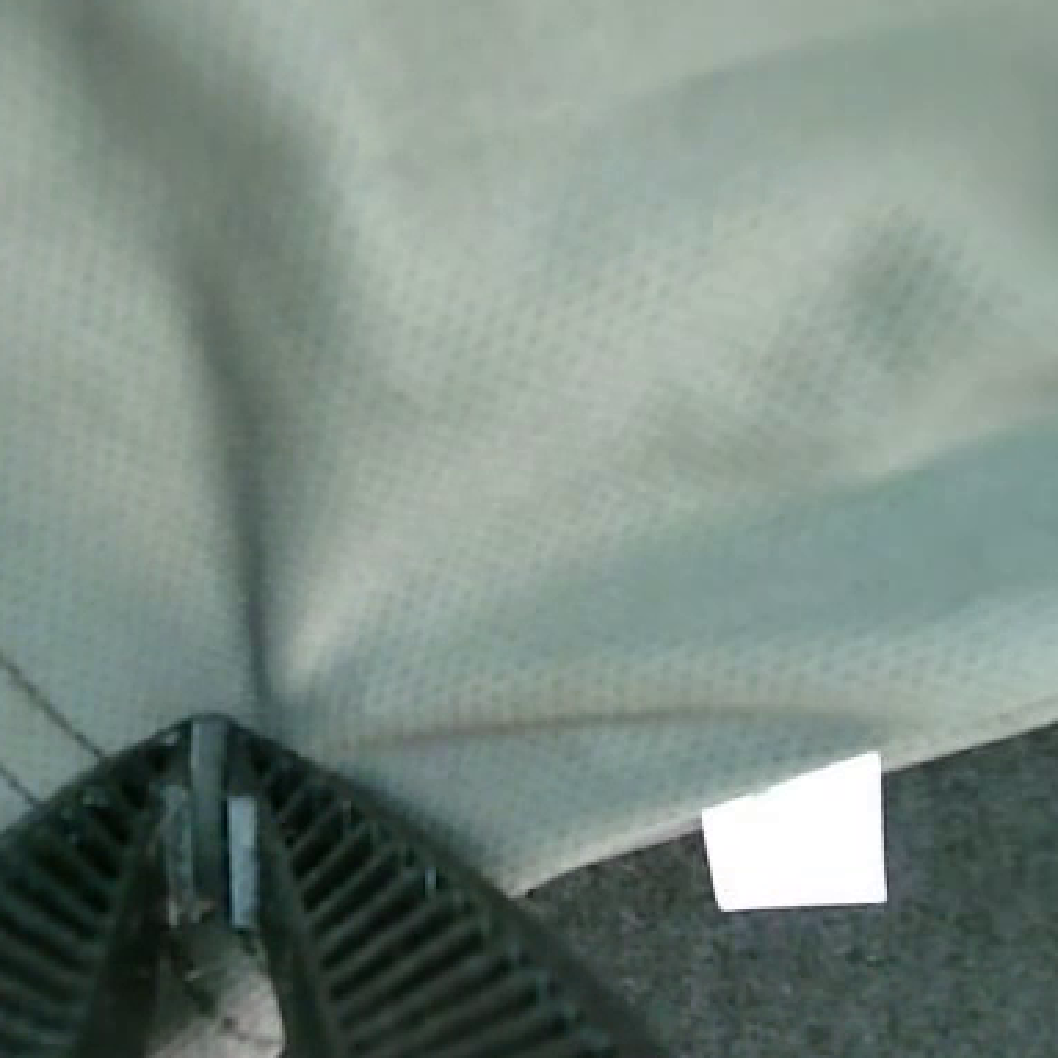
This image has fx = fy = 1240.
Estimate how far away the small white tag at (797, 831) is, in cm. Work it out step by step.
Physical span ≈ 1.6 cm
Edge pixels: (706, 837), (882, 827)
Span in pixels = sqrt((882 - 706)^2 + (837 - 827)^2) = 176 px
Depth = focal length * physical span / span in pixels = 1240 * 1.6 / 176 = 11.3 cm
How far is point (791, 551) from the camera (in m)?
0.116
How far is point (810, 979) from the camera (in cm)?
12.8
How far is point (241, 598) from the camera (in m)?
0.115
